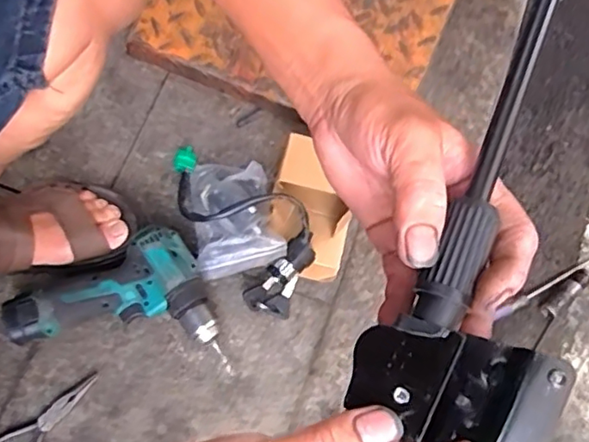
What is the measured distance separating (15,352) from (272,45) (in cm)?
48.8

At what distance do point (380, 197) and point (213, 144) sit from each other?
0.451 m

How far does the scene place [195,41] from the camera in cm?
75.1

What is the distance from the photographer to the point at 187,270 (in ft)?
2.129

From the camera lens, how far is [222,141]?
750 millimetres

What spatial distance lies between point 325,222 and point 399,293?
396 millimetres

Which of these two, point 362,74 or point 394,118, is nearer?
point 394,118

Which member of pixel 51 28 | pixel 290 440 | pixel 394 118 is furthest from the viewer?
pixel 51 28

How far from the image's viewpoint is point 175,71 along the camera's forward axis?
76.7 cm

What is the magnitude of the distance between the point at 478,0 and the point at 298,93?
0.608 metres

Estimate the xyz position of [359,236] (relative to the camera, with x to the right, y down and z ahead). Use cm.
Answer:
(7.9, 1.9, 71.9)

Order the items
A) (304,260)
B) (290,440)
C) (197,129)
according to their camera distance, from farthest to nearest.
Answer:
1. (197,129)
2. (304,260)
3. (290,440)

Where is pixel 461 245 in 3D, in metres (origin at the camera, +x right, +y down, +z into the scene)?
(0.076, 0.011, 0.269)

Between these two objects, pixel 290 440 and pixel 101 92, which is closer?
pixel 290 440

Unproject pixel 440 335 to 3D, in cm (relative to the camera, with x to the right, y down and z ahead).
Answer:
(6.5, 5.1, 25.9)

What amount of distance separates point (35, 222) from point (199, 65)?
10.99 inches

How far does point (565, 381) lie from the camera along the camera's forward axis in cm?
24.7

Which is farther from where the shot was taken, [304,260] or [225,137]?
[225,137]

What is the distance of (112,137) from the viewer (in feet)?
2.428

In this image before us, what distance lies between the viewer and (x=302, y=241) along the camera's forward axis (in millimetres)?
671

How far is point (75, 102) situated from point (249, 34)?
0.478 feet

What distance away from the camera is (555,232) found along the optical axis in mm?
790

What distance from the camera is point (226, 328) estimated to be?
66.5 cm
